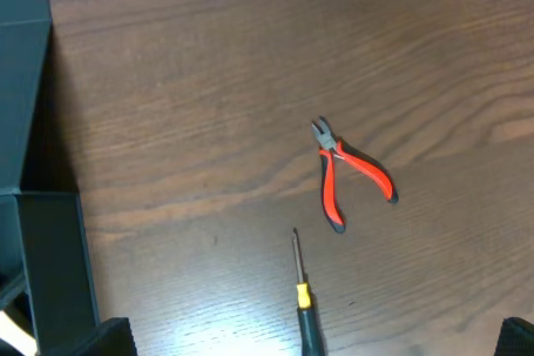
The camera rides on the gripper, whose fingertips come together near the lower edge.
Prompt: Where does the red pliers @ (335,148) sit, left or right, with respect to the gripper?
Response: The red pliers @ (335,148)? right.

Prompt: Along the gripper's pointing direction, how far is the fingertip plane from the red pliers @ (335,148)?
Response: Approximately 28.5 cm.

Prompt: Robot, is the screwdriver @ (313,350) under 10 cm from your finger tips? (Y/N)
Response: N.

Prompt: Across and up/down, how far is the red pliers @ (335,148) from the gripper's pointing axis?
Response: You'd move 2.0 cm right and 2.7 cm down.

